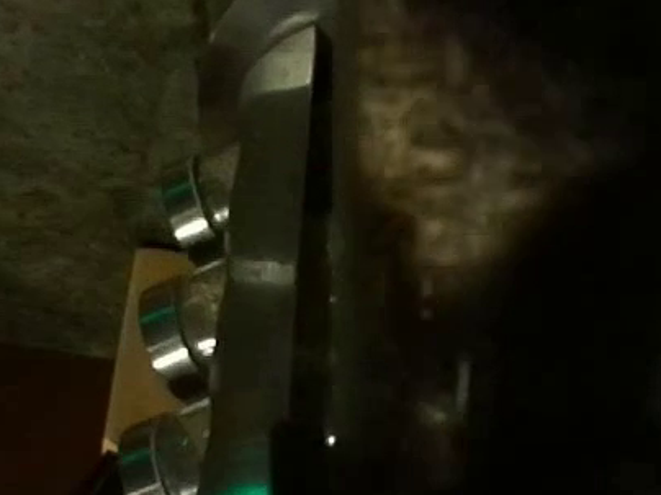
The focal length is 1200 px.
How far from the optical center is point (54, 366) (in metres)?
0.65

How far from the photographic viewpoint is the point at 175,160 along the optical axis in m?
0.53

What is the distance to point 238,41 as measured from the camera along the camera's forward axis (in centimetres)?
45.2

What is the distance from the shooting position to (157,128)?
51.6 cm

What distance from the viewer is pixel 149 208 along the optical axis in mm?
557

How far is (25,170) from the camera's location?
541 millimetres

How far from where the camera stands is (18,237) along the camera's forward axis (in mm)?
575

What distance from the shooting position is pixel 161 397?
514 mm

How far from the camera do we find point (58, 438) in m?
0.62
